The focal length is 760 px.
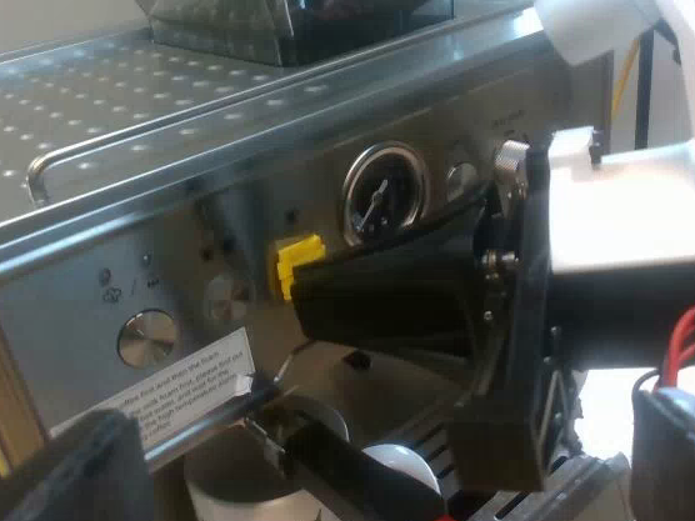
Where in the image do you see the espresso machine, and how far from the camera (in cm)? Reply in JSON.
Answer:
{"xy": [205, 210], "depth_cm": 24.3}

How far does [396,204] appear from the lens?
0.303 meters

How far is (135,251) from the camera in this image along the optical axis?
231 millimetres

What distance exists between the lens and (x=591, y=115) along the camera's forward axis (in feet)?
1.239

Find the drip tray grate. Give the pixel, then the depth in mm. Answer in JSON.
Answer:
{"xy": [554, 504], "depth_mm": 429}

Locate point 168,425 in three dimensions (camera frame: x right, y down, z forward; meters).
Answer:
(-0.060, 0.056, 0.256)

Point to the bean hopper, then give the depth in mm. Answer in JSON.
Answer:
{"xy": [266, 4], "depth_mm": 332}

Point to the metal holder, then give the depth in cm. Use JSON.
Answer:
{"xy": [298, 415], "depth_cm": 31.4}

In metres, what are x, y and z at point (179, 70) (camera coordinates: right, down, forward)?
(-0.074, -0.084, 0.341)

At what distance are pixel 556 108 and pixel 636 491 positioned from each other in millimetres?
267

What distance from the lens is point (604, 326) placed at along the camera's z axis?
213 millimetres

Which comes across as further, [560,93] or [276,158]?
[560,93]

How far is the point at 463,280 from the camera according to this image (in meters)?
0.224

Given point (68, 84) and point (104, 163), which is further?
point (68, 84)

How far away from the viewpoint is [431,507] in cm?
26.2

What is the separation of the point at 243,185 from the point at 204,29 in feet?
0.521

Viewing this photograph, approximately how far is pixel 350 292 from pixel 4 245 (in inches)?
4.00

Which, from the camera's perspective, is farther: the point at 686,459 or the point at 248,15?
the point at 248,15

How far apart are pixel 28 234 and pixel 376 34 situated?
20.7 cm

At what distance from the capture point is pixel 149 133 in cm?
25.9

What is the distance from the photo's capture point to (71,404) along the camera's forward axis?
9.05 inches
